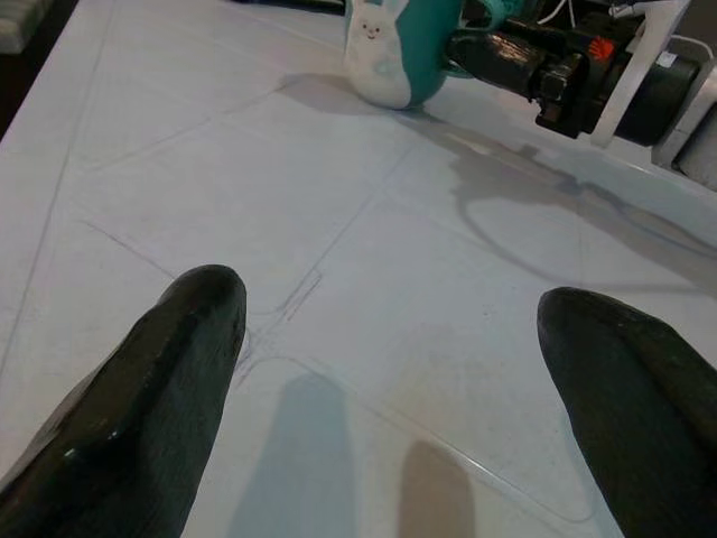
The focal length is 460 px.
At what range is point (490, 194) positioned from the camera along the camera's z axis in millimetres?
246

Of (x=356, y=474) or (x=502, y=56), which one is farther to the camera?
(x=502, y=56)

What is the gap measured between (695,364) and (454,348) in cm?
9.2

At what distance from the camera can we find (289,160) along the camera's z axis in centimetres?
22.7

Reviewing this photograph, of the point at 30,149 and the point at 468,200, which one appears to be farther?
the point at 468,200

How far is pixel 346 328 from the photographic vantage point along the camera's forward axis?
15.0cm

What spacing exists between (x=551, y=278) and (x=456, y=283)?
49 millimetres

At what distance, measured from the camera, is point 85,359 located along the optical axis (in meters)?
0.12

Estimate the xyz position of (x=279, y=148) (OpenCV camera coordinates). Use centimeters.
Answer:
(-4.3, -6.3, 23.6)

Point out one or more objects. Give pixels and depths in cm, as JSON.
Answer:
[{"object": "mug", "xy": [392, 56], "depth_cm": 27.5}]

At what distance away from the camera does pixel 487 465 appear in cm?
12.5

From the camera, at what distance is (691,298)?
0.21 metres

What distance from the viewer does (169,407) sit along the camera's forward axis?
0.06m

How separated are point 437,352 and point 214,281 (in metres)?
0.09

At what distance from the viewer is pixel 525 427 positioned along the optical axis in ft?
0.45

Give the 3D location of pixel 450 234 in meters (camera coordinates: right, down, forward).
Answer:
(0.041, -0.016, 0.208)

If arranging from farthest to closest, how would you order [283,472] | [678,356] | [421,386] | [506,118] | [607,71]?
[506,118] → [607,71] → [421,386] → [283,472] → [678,356]

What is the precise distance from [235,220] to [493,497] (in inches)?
5.22
